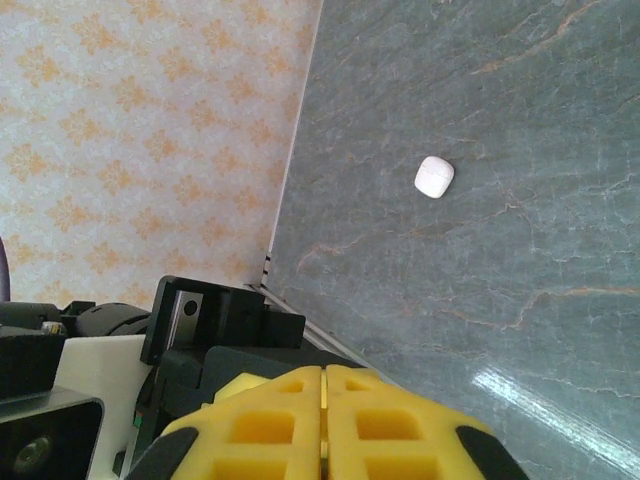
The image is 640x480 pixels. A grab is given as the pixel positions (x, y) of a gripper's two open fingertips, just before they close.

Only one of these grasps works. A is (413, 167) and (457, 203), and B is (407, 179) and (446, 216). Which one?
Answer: A

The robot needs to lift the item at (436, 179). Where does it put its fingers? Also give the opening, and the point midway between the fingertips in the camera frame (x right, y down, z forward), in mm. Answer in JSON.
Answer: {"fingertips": [[417, 162], [462, 195]], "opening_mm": 84, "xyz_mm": [139, -71, 474]}

